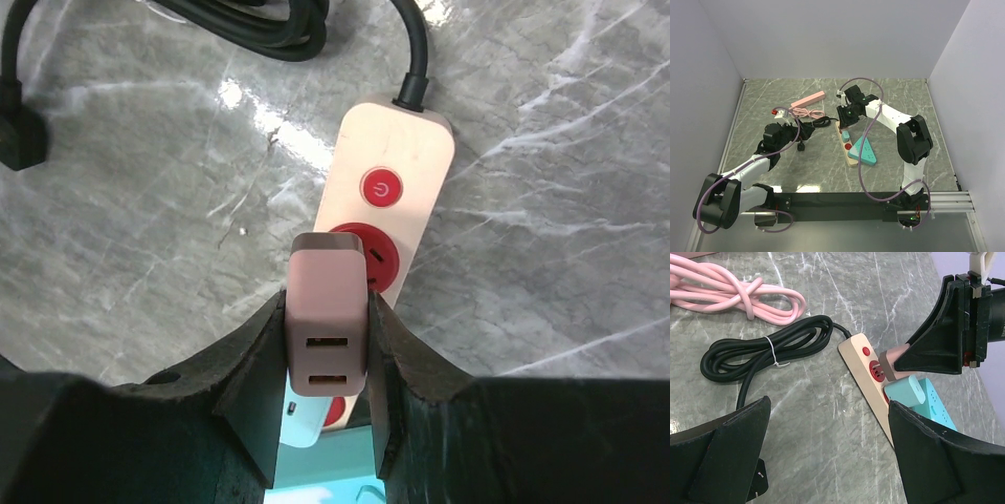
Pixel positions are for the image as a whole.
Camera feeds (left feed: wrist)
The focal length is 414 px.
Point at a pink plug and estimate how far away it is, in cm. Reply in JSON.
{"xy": [327, 299], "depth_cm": 12.5}
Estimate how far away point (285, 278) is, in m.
0.24
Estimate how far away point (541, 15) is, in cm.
15.6
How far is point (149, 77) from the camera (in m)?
0.21
